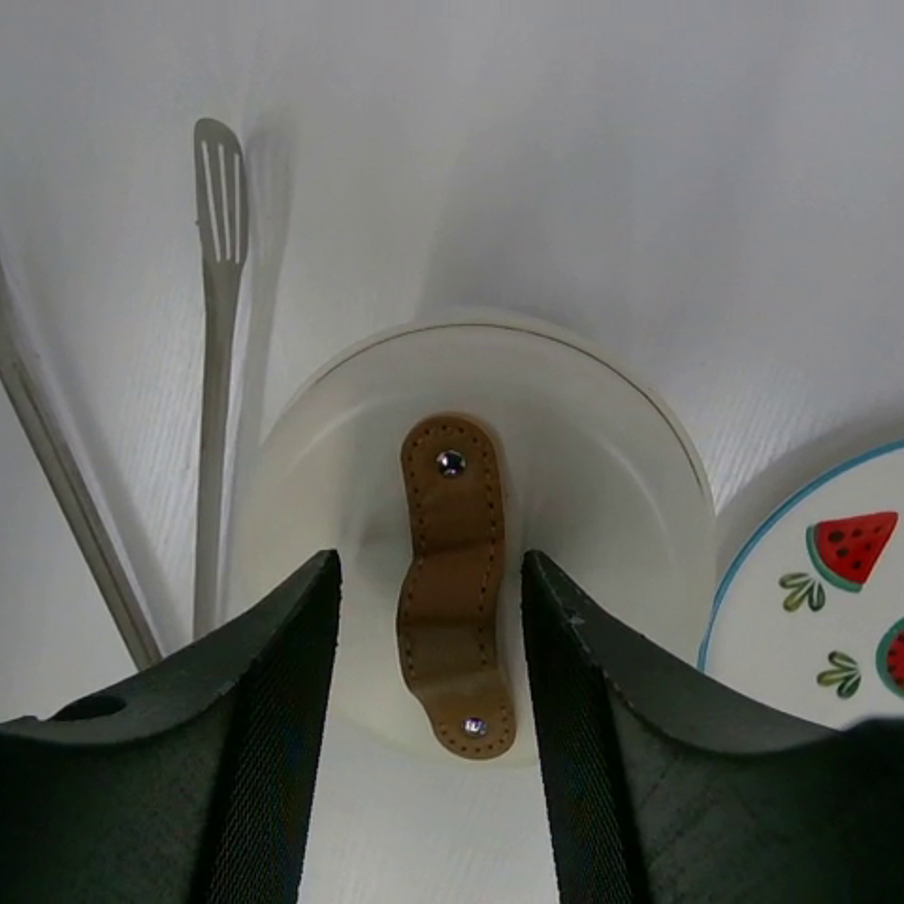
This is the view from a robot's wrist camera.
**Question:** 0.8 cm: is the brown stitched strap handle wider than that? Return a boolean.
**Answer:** True

